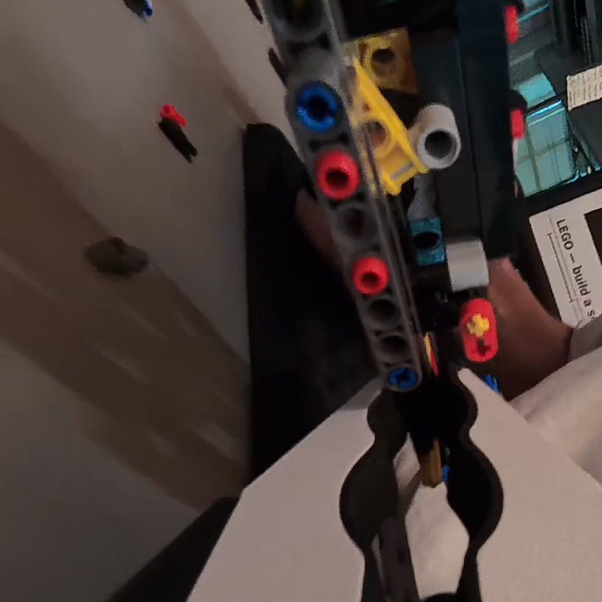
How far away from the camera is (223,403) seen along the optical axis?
203 mm

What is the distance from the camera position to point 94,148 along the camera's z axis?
0.696 feet

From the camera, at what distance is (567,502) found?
82mm

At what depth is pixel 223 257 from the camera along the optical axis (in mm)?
260

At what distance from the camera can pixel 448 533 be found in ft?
0.832

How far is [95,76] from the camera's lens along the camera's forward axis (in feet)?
0.779
